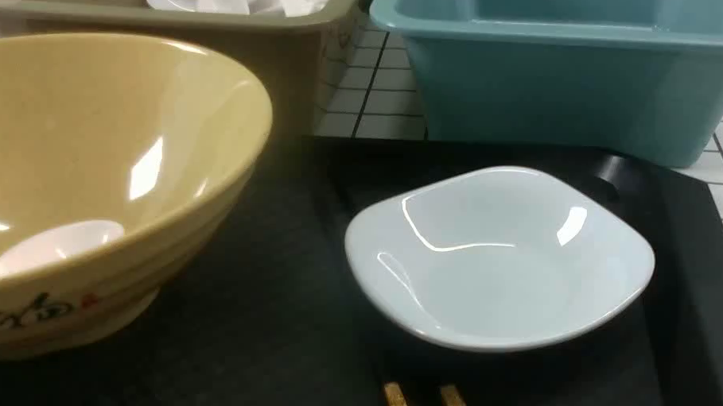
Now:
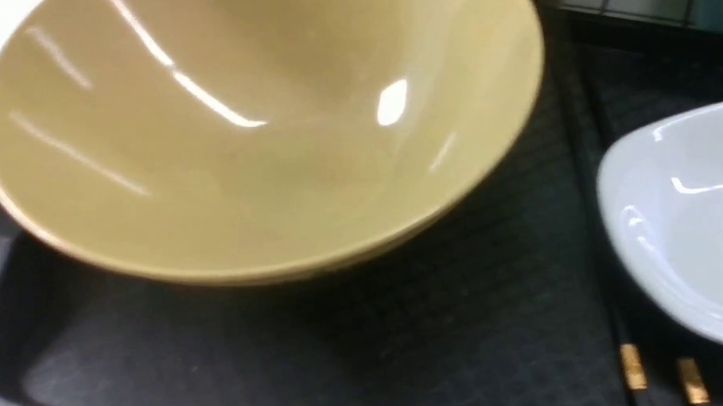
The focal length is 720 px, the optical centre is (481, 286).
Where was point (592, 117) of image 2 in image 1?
[345, 212]
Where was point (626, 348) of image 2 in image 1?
[388, 386]
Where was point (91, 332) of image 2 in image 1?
out of view
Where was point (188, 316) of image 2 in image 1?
out of view
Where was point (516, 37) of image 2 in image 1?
[242, 118]
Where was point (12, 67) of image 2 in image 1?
out of view
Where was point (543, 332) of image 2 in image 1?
[305, 390]
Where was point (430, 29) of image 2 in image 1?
[170, 138]
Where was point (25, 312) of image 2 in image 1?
out of view
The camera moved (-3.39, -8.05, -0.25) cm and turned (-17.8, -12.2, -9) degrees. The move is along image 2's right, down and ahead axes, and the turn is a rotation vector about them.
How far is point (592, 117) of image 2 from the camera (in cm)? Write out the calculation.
In image 1: (345, 212)
Lens distortion: small
Corrected for the turn = (345, 212) rotated by (17.8, 12.2, 9) degrees = (528, -36)
Shift in y = -36 - 117 = -153 px
Pixels from centre = -36 - 286 = -322 px
Depth = (focal length * move down - pixels from centre * move ahead) / shift = (720 * (-8.05) - (-322) * (-0.25)) / (-153) = (-5796 - 80.5) / (-153) = -5876.5 / (-153) = 38.4 cm
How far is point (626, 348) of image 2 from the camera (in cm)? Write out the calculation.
In image 1: (388, 386)
Lens distortion: small
Corrected for the turn = (388, 386) rotated by (17.8, 12.2, 9) degrees = (546, 157)
Shift in y = 157 - 348 = -191 px
Pixels from centre = 157 - 286 = -129 px
Depth = (focal length * move down - pixels from centre * move ahead) / shift = (720 * (-8.05) - (-129) * (-0.25)) / (-191) = (-5796 - 32.25) / (-191) = -5828.25 / (-191) = 30.5 cm
